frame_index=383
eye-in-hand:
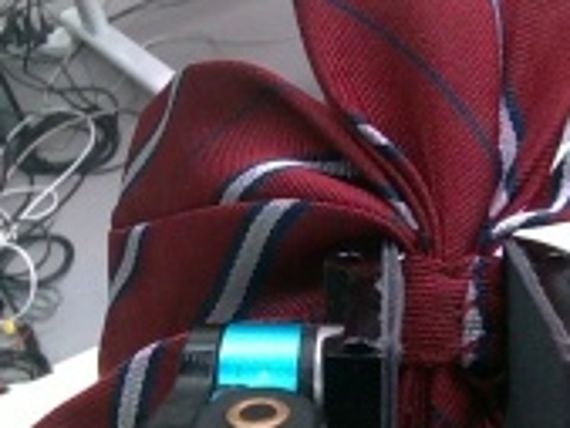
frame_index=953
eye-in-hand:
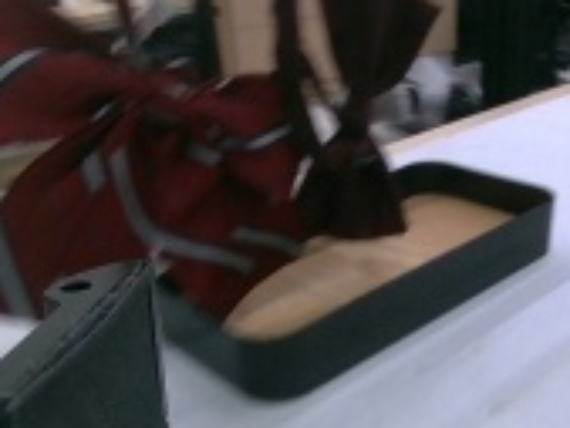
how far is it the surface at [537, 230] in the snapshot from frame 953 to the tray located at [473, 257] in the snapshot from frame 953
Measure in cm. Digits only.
5.3
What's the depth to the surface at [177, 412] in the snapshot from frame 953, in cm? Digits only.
28.4
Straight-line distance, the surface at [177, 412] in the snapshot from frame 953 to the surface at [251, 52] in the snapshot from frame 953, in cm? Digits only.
278.3
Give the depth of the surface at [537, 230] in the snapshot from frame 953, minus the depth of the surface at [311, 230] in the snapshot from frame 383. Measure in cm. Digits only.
26.9
